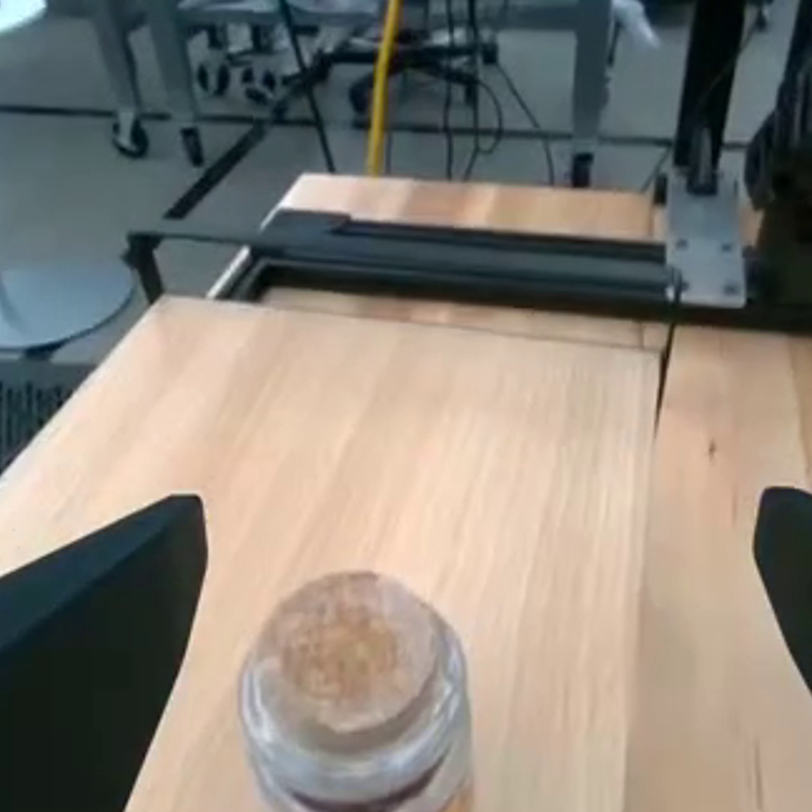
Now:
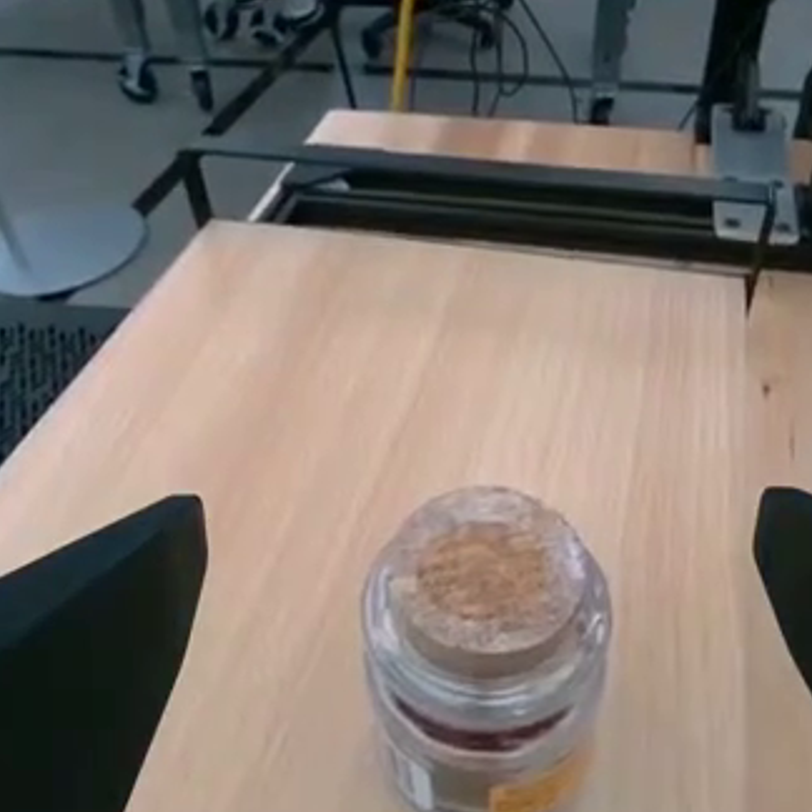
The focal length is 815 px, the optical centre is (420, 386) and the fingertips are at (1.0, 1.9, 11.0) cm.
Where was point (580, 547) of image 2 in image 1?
[439, 628]
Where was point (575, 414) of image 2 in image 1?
[489, 486]
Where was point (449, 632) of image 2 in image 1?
[308, 710]
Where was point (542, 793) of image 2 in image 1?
out of view
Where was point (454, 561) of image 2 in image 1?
[318, 643]
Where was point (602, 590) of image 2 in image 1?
[458, 667]
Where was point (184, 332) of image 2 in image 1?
[130, 403]
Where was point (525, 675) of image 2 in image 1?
[378, 750]
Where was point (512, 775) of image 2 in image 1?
out of view
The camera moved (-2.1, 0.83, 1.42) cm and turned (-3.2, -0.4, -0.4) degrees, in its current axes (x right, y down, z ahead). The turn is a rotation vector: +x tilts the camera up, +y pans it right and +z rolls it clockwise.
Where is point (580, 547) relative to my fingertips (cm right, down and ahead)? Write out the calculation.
In image 1: (439, 628)
Lens distortion: small
Corrected for the turn = (439, 628) rotated by (3.2, 0.4, 0.4) degrees = (443, 579)
Shift in x = 443 − 580 = -137 px
Pixels from centre = 443 − 420 = 23 px
Depth = (focal length × move right − pixels from centre × move ahead) / shift = (815 × (-2.1) − 23 × 1.42) / (-137) = (-1711.5 − 32.66) / (-137) = -1744.16 / (-137) = 12.7 cm
Right of the camera = (x − centre x) × depth / focal length = (580 − 420) × 12.7 / 815 = 2.5 cm
Down from the camera = (y − centre y) × depth / focal length = (547 − 386) × 12.7 / 815 = 2.5 cm
Offset = (right, down, depth) − fingertips = (2.5, 2.5, 12.7) − (1.0, 1.9, 11.0) = (1.5, 0.6, 1.7) cm
Between the fingers? maybe
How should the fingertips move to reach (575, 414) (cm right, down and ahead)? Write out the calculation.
In image 1: (489, 486)
Lens distortion: small
Corrected for the turn = (489, 486) rotated by (3.2, 0.4, 0.4) degrees = (494, 441)
Shift in x = 494 − 575 = -81 px
Pixels from centre = 494 − 420 = 74 px
Depth = (focal length × move right − pixels from centre × move ahead) / shift = (815 × (-2.1) − 74 × 1.42) / (-81) = (-1711.5 − 105.08) / (-81) = -1816.58 / (-81) = 22.4 cm
Right of the camera = (x − centre x) × depth / focal length = (575 − 420) × 22.4 / 815 = 4.3 cm
Down from the camera = (y − centre y) × depth / focal length = (414 − 386) × 22.4 / 815 = 0.8 cm
Offset = (right, down, depth) − fingertips = (4.3, 0.8, 22.4) − (1.0, 1.9, 11.0) = (3.3, -1.1, 11.4) cm
Between the fingers? no
